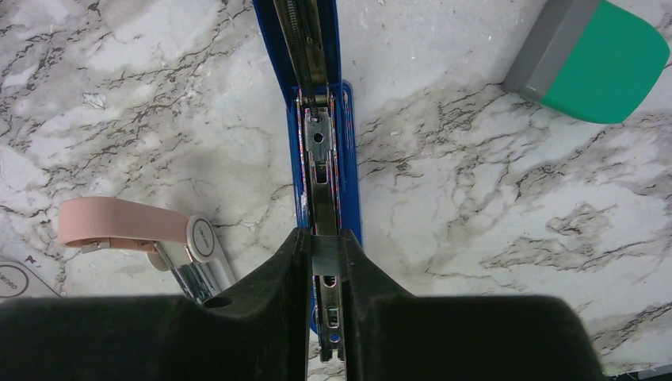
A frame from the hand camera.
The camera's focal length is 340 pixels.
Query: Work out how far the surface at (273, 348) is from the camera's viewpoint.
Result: 6.0cm
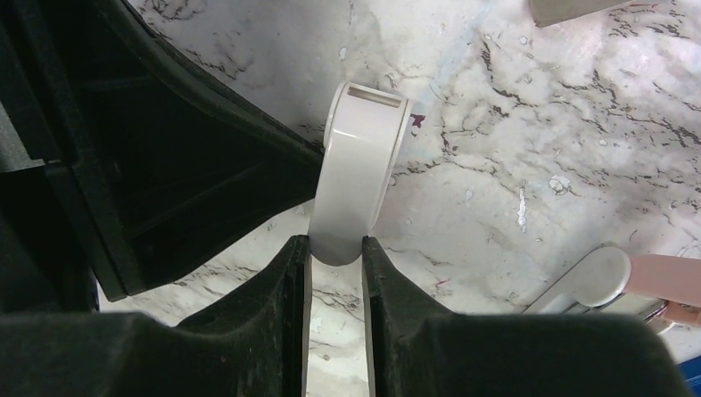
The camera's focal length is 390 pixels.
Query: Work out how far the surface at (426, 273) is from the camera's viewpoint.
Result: 18.1cm
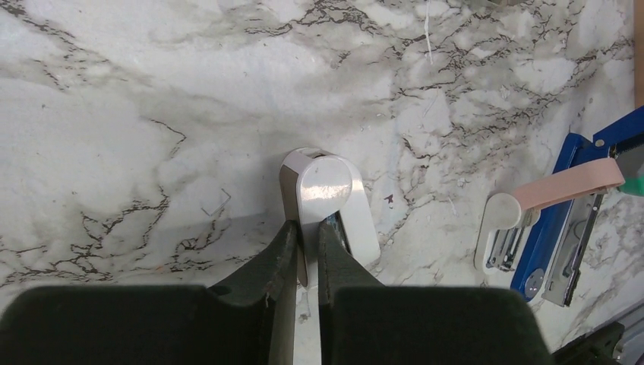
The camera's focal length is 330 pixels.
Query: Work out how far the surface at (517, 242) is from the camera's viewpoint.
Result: 23.9cm
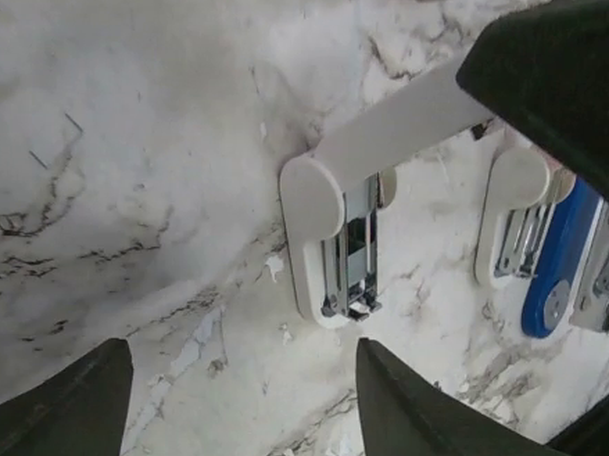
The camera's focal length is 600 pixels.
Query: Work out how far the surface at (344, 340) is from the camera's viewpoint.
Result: 22.8cm
